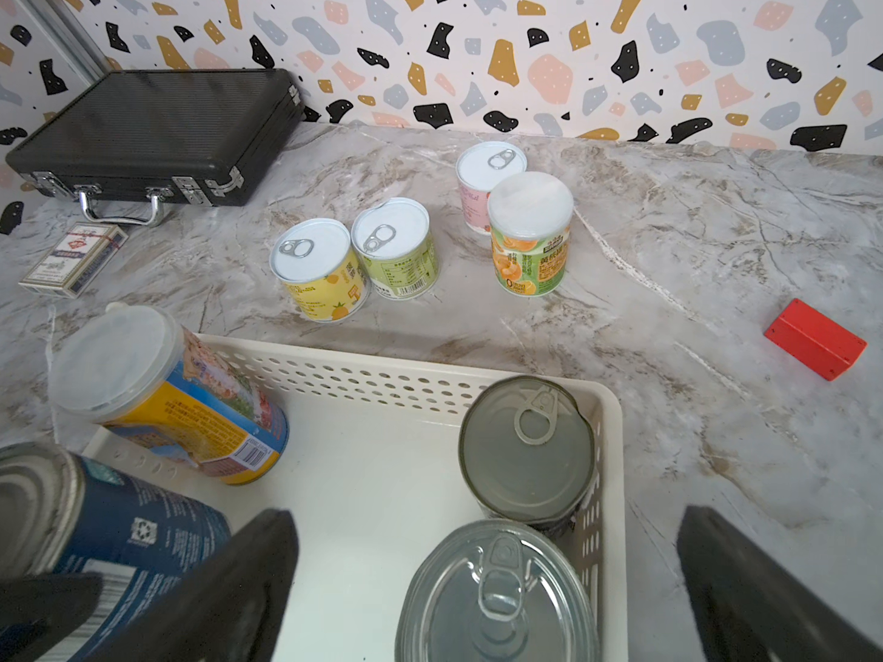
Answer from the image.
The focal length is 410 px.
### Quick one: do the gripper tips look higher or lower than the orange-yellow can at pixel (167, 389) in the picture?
In the picture, the gripper tips appear lower than the orange-yellow can at pixel (167, 389).

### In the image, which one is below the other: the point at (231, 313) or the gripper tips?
In the image, the gripper tips are below the point at (231, 313).

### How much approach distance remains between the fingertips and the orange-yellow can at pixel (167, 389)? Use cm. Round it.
12 cm ahead.

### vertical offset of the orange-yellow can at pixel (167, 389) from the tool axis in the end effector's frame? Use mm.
It's 61 mm down in the gripper's frame.

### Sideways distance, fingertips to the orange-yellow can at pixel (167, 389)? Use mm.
That's 186 mm left.

